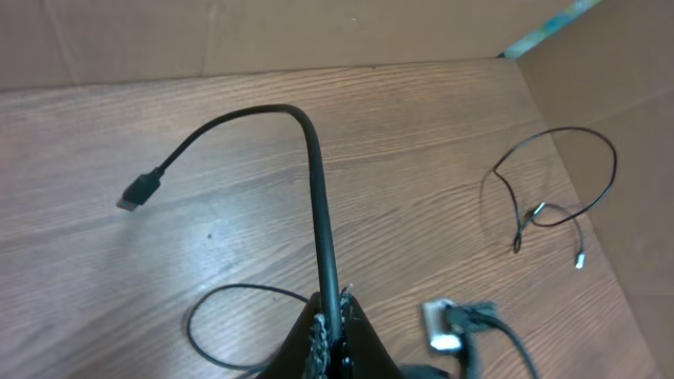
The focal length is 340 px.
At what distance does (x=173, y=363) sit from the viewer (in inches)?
14.45

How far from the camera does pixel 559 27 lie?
0.744 m

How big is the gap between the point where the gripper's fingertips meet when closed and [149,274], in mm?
361

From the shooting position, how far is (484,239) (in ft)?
2.032

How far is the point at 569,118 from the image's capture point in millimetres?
767

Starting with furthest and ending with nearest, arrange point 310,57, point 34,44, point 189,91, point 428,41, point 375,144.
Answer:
point 428,41 > point 375,144 > point 310,57 > point 189,91 > point 34,44

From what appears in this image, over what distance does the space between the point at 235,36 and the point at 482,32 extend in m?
0.478

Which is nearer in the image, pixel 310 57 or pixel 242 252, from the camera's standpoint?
pixel 242 252

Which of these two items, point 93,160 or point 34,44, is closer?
point 34,44

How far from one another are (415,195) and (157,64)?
1.381 feet

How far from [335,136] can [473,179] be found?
0.290 m

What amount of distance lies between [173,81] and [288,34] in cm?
16.7

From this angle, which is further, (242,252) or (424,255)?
(424,255)

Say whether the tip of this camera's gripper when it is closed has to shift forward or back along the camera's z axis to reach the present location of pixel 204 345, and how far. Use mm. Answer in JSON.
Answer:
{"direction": "forward", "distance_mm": 289}

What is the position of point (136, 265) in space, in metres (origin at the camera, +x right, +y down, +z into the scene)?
(-0.225, 0.085, 0.378)

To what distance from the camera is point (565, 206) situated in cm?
75.1

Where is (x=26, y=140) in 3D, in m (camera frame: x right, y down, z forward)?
(-0.339, -0.054, 0.368)

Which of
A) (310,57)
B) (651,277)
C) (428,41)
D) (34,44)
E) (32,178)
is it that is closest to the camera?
(34,44)

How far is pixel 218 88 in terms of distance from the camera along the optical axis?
481mm

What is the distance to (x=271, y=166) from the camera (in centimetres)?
48.1

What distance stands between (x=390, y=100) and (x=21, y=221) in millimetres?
534

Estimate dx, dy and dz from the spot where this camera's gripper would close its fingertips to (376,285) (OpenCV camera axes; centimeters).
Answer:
(5.6, 10.6, 40.3)

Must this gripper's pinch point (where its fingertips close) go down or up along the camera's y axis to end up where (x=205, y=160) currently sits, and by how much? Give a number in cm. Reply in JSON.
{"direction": "up", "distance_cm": 7.2}

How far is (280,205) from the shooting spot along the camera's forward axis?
471 millimetres

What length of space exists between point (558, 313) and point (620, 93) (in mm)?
455

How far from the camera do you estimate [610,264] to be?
0.761 m

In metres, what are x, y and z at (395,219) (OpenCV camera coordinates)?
(0.091, 0.047, 0.547)
